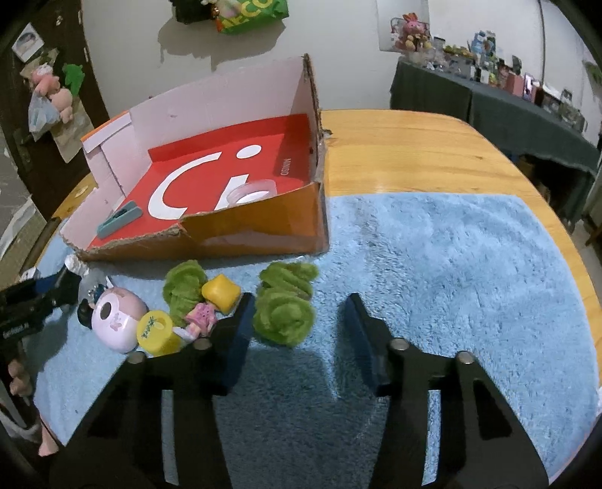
Tell me how far into the scene the spot at (396, 98) sits, measured from the camera. Use cm. Reply in plain English.
Answer: Looking through the camera, the spot at (396, 98) is about 95.0 centimetres away.
Compared with the spot at (290, 367), is the spot at (400, 283) farther from the camera? Yes or no?
Answer: yes
Say whether the spot at (315, 294) is located less than 6 centimetres from the camera that shot this. Yes or no?
Answer: no
